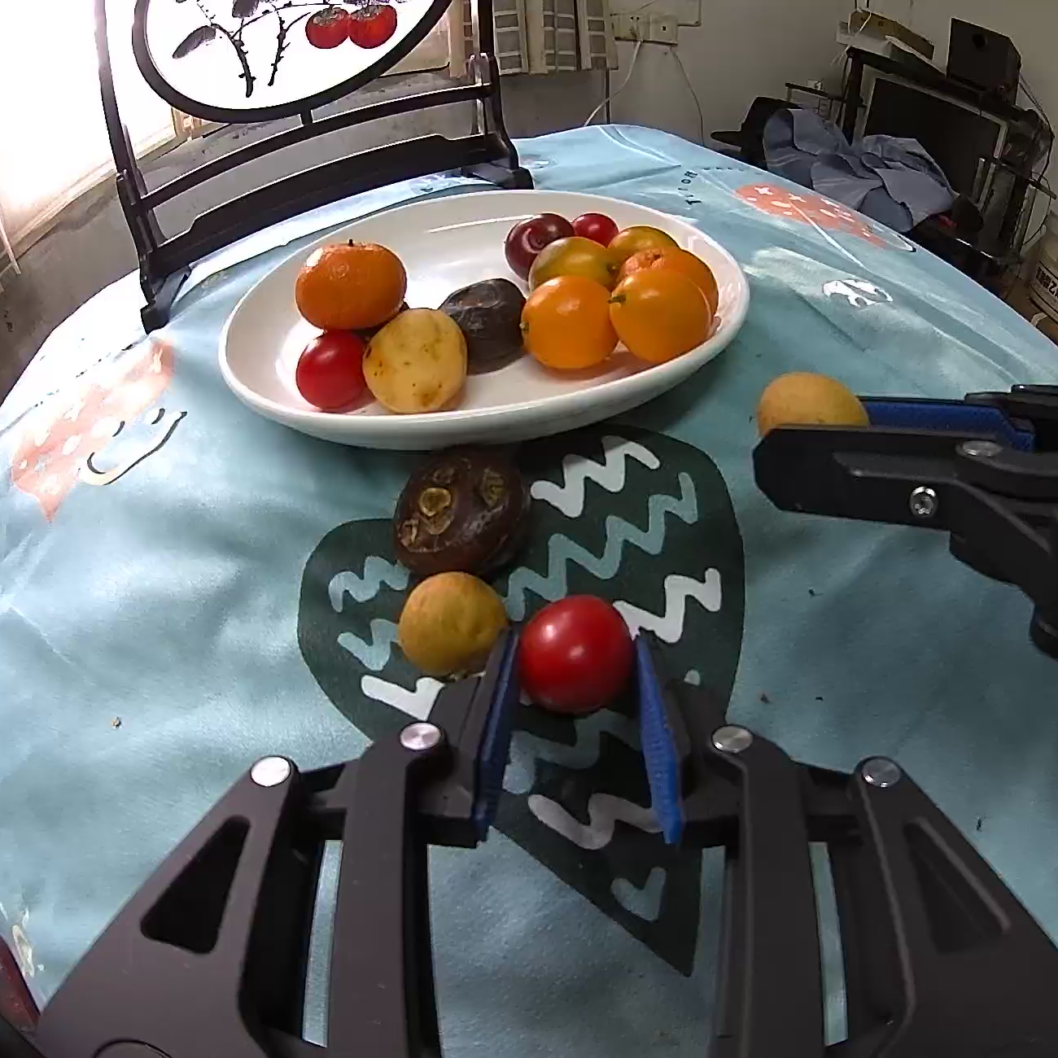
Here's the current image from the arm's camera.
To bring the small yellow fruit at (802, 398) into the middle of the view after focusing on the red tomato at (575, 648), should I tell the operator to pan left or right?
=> right
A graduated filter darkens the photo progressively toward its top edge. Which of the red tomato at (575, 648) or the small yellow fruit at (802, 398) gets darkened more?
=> the small yellow fruit
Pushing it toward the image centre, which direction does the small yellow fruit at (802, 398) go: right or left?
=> left
